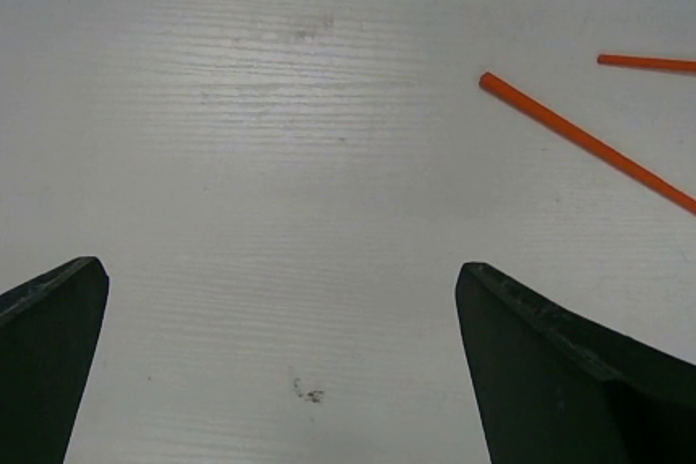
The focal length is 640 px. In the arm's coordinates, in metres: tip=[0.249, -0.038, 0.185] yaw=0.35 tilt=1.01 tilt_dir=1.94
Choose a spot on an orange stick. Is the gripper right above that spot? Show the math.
Orange stick: at (492, 85)
Going straight down, the gripper lands at: (303, 277)
Error right in the picture: about 0.096 m
Error up in the picture: about 0.098 m
Picture right, in the arm's axes = (cos(yaw), sin(yaw)) = (cos(0.35), sin(0.35)) = (0.939, 0.343)
Picture up, in the arm's axes = (-sin(yaw), cos(yaw)) = (-0.343, 0.939)
Move = error right * picture right + error up * picture up = 0.096 * (0.939, 0.343) + 0.098 * (-0.343, 0.939) = (0.057, 0.125) m
Target = tip + move = (0.249, -0.038) + (0.057, 0.125) = (0.306, 0.087) m
Length of the move = sqrt(0.057^2 + 0.125^2) = 0.137 m
Lined up (within 0.02 m)? 0.137 >= 0.02, so no
